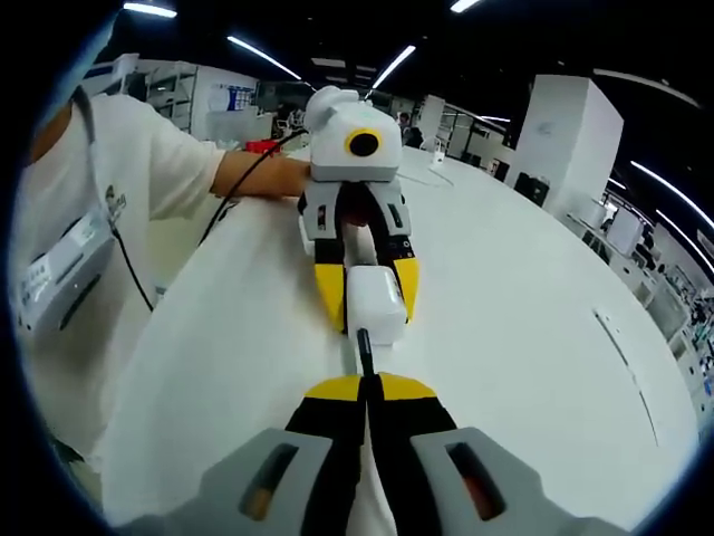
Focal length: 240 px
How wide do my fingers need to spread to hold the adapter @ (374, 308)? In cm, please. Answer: 3.6 cm
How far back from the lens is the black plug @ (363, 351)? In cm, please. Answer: 13.6 cm
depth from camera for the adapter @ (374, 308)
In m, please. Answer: 0.144 m
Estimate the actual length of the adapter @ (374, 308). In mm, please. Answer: 55 mm
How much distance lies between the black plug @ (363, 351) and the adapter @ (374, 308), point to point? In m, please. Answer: 0.027 m
